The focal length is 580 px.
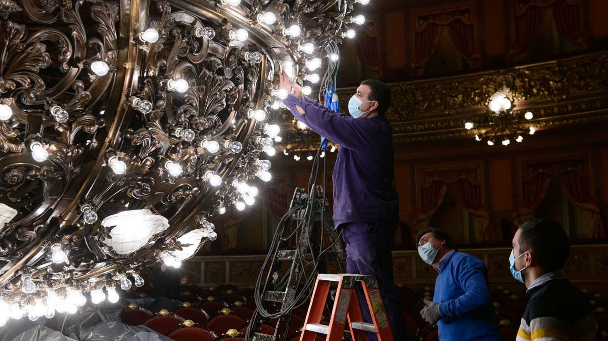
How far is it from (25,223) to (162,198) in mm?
444

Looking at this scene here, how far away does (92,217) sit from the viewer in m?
1.63

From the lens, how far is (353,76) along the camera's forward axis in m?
10.9

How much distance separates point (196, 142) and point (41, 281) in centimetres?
66

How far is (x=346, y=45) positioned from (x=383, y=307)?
905 centimetres

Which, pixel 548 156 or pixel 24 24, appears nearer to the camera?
pixel 24 24

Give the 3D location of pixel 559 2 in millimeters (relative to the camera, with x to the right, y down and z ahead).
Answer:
(4122, -2711, 9281)

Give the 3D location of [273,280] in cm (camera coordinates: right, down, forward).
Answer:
(-16, 57, 299)

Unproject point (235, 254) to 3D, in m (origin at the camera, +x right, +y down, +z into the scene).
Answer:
(-1.26, 1.54, 10.58)

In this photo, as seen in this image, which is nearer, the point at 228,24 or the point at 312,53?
the point at 228,24

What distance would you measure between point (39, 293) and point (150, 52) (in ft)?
2.93

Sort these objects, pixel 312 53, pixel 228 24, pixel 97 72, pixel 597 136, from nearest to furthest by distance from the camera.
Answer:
pixel 97 72
pixel 228 24
pixel 312 53
pixel 597 136

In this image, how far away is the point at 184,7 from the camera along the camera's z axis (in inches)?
64.6

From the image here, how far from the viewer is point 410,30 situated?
10305 mm

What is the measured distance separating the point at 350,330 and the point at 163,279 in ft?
17.2

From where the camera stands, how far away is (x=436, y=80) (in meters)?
9.57

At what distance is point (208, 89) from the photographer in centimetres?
184

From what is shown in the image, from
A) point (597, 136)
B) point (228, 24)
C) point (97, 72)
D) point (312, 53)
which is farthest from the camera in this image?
point (597, 136)

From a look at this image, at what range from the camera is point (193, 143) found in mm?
1841

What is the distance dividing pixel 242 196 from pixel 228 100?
546 millimetres

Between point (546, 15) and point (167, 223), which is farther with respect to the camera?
point (546, 15)

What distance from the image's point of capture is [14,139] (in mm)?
1442

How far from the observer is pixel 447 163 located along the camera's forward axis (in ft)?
32.4
